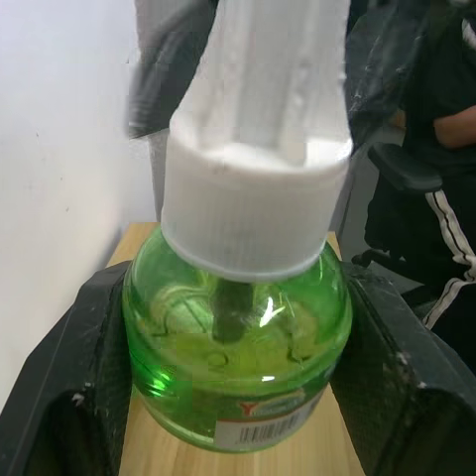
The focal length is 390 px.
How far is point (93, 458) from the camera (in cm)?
6.2
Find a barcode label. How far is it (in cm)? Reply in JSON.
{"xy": [233, 435], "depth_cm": 7.0}
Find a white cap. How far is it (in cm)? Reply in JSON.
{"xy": [259, 141], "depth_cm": 5.5}
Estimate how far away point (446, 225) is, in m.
0.855
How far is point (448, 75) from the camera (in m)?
0.830
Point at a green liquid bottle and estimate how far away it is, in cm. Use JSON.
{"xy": [233, 359], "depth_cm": 6.4}
